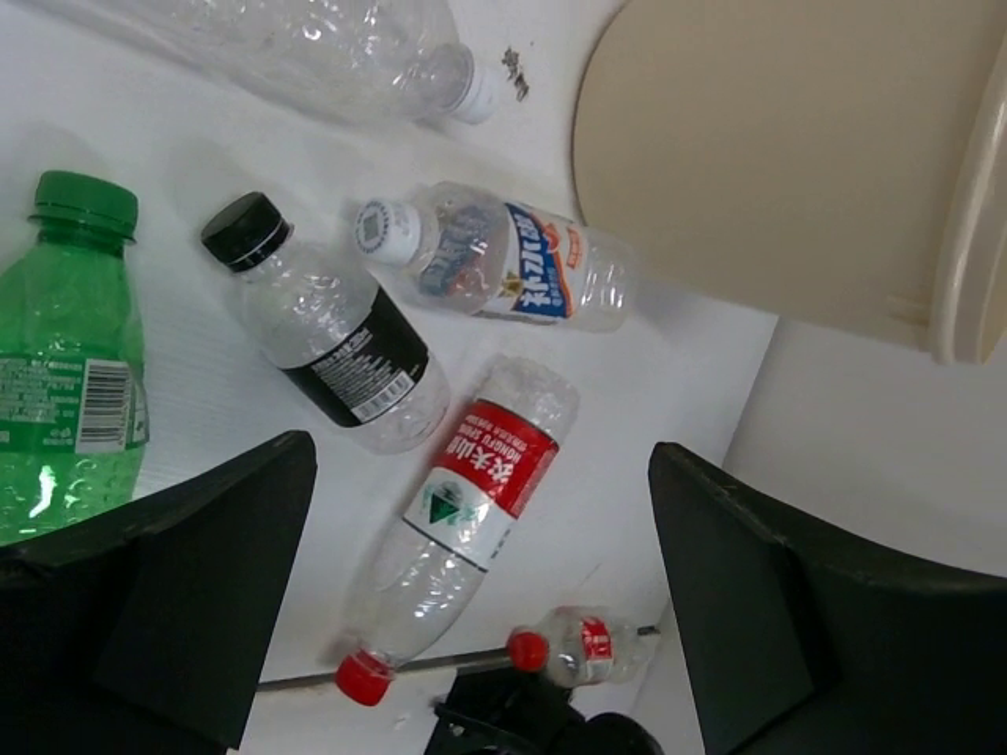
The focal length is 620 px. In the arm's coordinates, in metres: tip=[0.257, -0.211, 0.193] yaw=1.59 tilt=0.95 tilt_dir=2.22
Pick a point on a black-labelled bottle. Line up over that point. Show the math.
Black-labelled bottle: at (317, 313)
Where the gripper would land: (176, 316)
Error right in the image ≈ 0.037 m
Error up in the image ≈ 0.003 m
Image right, in the arm's axes = (cos(yaw), sin(yaw)) = (cos(1.59), sin(1.59)) = (-0.019, 1.000)
Image up, in the arm's axes = (-sin(yaw), cos(yaw)) = (-1.000, -0.019)
Move = error right * image right + error up * image up = 0.037 * (-0.019, 1.000) + 0.003 * (-1.000, -0.019) = (-0.004, 0.037) m
Goal = tip + move = (0.257, -0.211) + (-0.004, 0.037) = (0.253, -0.174) m
Length of the move = sqrt((-0.004)^2 + 0.037^2) = 0.037 m
Lined up before the move (within 0.02 m)? 0.037 >= 0.02, so no
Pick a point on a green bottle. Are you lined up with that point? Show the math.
Green bottle: at (71, 331)
Where the gripper would land: (176, 316)
Error right in the image ≈ -0.048 m
Error up in the image ≈ 0.015 m, after correcting for the viewing angle (in raw pixels, the point is below the landing spot)
Image right, in the arm's axes = (cos(yaw), sin(yaw)) = (cos(1.59), sin(1.59)) = (-0.019, 1.000)
Image up, in the arm's axes = (-sin(yaw), cos(yaw)) = (-1.000, -0.019)
Move = error right * image right + error up * image up = -0.048 * (-0.019, 1.000) + 0.015 * (-1.000, -0.019) = (-0.014, -0.048) m
Goal = tip + move = (0.257, -0.211) + (-0.014, -0.048) = (0.243, -0.259) m
Length of the move = sqrt((-0.014)^2 + (-0.048)^2) = 0.050 m
Lined up (within 0.02 m)? 0.050 >= 0.02, so no
